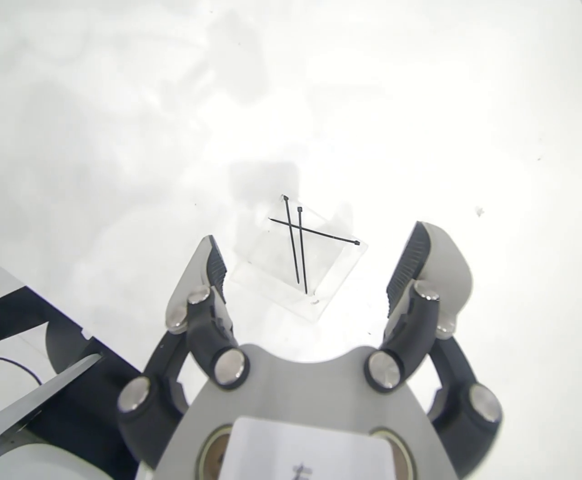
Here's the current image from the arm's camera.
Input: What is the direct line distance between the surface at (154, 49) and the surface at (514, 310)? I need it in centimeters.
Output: about 47.3 centimetres
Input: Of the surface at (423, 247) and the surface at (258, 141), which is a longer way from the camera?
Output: the surface at (258, 141)
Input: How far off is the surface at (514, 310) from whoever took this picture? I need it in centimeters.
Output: about 24.3 centimetres
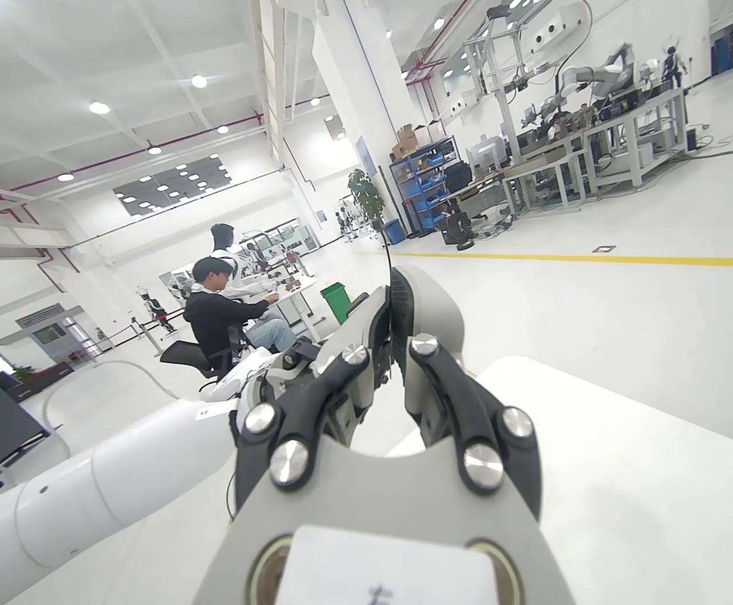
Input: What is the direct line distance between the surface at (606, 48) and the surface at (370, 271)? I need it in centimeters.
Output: about 529.2 centimetres
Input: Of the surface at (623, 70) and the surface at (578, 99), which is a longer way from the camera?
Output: the surface at (578, 99)
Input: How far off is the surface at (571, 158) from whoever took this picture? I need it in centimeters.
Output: about 315.3 centimetres
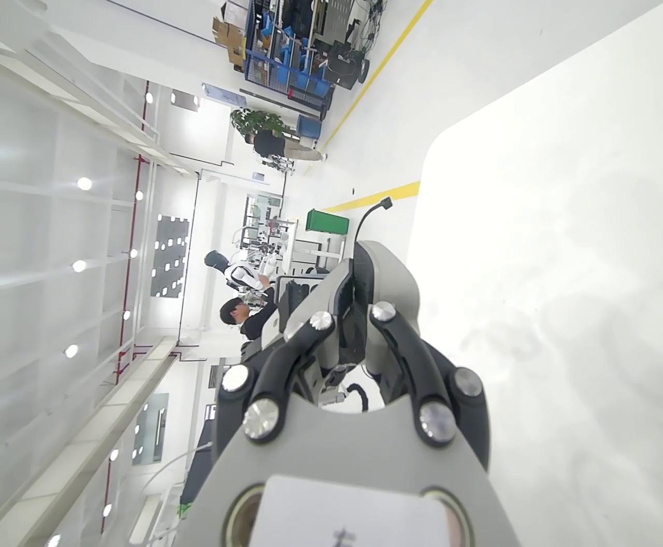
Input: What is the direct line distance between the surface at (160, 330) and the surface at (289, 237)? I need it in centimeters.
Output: about 631.4 centimetres
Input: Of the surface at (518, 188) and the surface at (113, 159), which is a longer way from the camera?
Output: the surface at (113, 159)
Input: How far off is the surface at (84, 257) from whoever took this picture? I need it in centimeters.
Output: about 454.7 centimetres
